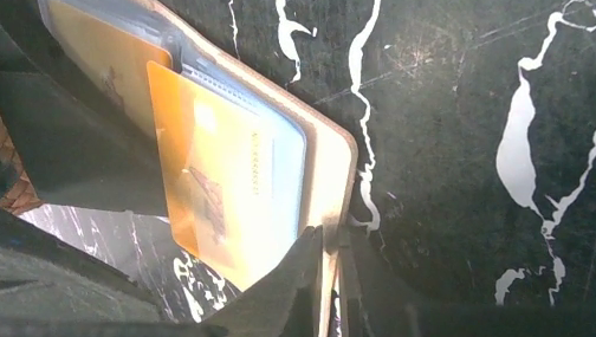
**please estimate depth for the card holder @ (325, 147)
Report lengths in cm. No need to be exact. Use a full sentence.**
In camera coordinates, the card holder @ (325, 147) has a depth of 14 cm.

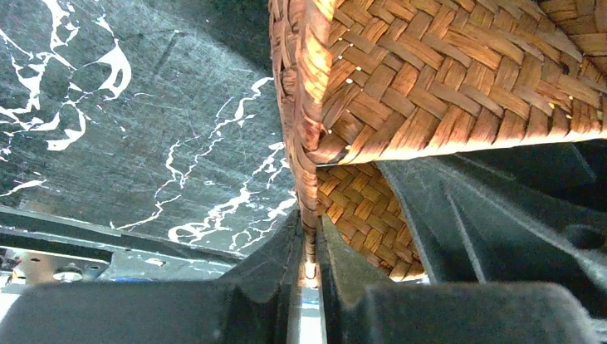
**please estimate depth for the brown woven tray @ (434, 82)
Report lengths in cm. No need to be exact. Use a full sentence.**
In camera coordinates, the brown woven tray @ (434, 82) has a depth of 10 cm.

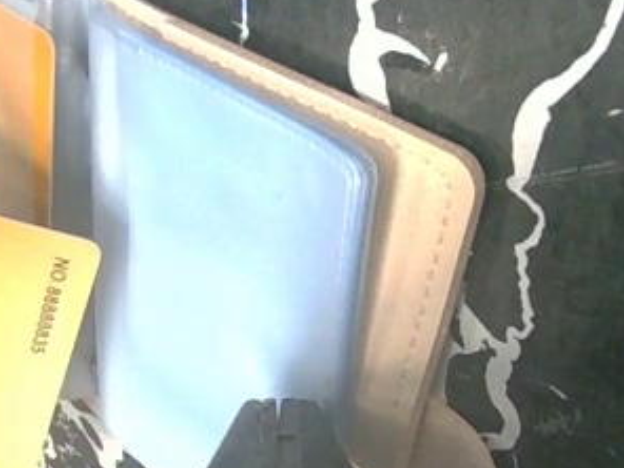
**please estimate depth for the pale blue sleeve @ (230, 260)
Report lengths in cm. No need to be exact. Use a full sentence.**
In camera coordinates, the pale blue sleeve @ (230, 260) has a depth of 15 cm.

